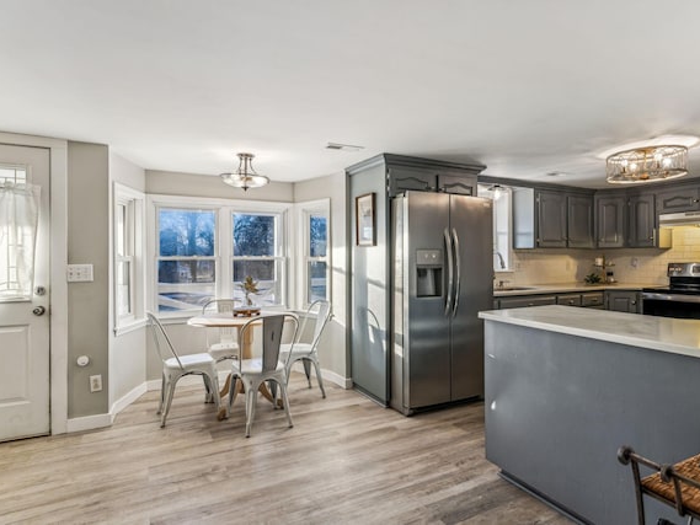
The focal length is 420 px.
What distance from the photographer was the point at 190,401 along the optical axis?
3939 mm

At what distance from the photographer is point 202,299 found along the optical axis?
4.58 meters

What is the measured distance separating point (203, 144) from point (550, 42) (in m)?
2.51

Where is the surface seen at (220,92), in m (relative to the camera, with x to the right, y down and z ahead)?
(-0.70, -0.91, 2.27)

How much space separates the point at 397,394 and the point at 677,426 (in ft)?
7.31

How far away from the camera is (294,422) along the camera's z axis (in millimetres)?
3431

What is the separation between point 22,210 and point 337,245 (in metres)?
2.64

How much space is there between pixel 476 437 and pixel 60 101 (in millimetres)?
3496

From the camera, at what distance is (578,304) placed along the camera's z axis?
4.74m

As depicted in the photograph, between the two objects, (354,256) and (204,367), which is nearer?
(204,367)

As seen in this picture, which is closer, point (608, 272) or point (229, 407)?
point (229, 407)

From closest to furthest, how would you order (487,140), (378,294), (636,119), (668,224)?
1. (636,119)
2. (487,140)
3. (378,294)
4. (668,224)

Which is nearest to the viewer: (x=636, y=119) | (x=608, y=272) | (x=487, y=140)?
(x=636, y=119)

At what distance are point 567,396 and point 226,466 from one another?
6.81 feet

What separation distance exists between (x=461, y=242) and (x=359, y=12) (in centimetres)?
256

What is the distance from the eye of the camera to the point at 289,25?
162cm

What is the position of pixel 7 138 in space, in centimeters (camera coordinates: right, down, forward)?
(-245, -89, 301)

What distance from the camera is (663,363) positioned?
175 cm

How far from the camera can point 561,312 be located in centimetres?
253

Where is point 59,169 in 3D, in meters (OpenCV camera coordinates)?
(-2.19, -0.71, 3.18)

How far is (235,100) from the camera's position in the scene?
93.6 inches

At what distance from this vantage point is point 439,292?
12.3 feet
